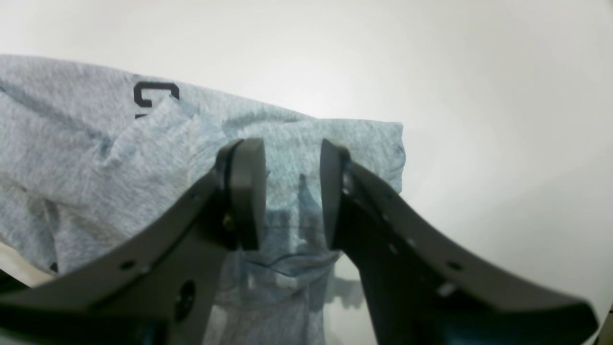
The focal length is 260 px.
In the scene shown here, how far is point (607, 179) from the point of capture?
22.4 cm

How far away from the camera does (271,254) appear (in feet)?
0.623

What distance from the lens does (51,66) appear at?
192 millimetres

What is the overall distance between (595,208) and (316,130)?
10.04 inches

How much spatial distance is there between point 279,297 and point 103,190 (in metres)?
0.141

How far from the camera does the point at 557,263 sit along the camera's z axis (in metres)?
0.225

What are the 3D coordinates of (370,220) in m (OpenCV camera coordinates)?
(0.019, 0.013, 0.074)

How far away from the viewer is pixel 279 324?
205 millimetres

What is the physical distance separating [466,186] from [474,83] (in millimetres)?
85

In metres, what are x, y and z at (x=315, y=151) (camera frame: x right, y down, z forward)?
(0.008, -0.016, 0.193)

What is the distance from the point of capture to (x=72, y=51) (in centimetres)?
19.9

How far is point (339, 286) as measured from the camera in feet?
0.726

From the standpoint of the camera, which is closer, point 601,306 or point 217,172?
point 217,172

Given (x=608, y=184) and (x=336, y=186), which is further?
(x=608, y=184)

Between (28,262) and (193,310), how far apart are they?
236 millimetres

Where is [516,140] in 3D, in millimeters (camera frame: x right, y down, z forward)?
(178, -27, 219)

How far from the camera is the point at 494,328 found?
4.0 cm

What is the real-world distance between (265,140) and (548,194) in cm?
24.3

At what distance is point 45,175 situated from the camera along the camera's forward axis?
17.7 cm

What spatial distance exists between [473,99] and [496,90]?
2.1cm

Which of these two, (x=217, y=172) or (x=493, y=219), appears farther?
(x=493, y=219)
